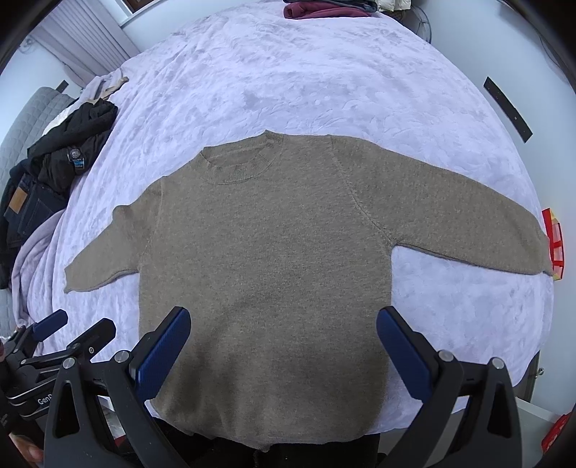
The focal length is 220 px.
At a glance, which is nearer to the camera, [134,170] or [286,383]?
[286,383]

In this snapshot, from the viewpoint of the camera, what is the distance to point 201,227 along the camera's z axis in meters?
0.322

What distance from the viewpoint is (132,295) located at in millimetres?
336

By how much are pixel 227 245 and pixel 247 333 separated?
0.123 m

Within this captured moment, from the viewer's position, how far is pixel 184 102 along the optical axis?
437mm

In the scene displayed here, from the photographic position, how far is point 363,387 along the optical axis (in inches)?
8.19

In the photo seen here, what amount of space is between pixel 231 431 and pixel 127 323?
0.879ft

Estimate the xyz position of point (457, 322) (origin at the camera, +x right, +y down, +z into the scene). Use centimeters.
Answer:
(22.2, 9.7, 20.0)

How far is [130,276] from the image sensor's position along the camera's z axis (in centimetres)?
34.6

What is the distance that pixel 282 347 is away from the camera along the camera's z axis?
0.808 feet

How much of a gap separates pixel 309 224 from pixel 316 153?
0.114 metres

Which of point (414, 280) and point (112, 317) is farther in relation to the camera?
point (112, 317)

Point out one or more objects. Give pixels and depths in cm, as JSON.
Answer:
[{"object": "lilac bedspread", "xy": [306, 79], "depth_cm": 35.4}, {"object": "small brown knit sweater", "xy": [273, 245], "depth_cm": 28.7}]

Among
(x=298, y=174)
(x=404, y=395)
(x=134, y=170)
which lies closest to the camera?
(x=404, y=395)

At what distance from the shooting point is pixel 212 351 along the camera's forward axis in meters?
0.267

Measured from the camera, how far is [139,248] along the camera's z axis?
34.9 cm

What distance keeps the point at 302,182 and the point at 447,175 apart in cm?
22.2

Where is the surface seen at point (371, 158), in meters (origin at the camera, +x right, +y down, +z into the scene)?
(0.130, -0.126, 0.285)
